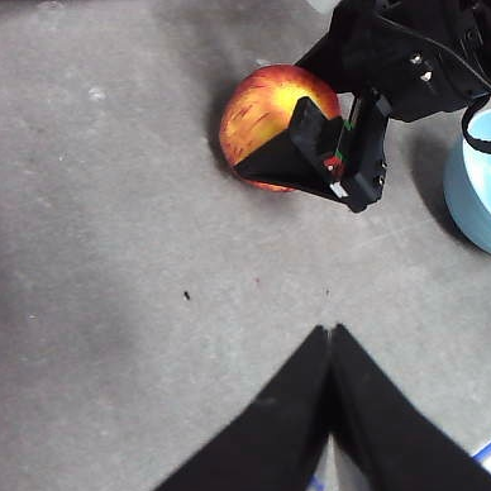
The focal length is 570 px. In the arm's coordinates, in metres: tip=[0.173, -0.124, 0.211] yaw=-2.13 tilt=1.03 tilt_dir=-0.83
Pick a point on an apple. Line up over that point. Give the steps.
Apple: at (258, 113)
Going straight down, the gripper lands at: (161, 489)
Gap right in the picture: about 0.010 m
Gap up in the picture: about 0.182 m
Picture right, in the arm's axes = (cos(yaw), sin(yaw)) = (cos(-2.13), sin(-2.13)) = (-0.531, -0.848)
Picture up, in the arm's axes = (-sin(yaw), cos(yaw)) = (0.848, -0.531)
Move = gap right * picture right + gap up * picture up = 0.010 * (-0.531, -0.848) + 0.182 * (0.848, -0.531) = (0.149, -0.105) m
Target = tip + move = (0.173, -0.124) + (0.149, -0.105) = (0.322, -0.229) m
Distance to move = sqrt(0.149^2 + (-0.105)^2) = 0.182 m
Already lined up (within 0.02 m)? 0.182 >= 0.02, so no
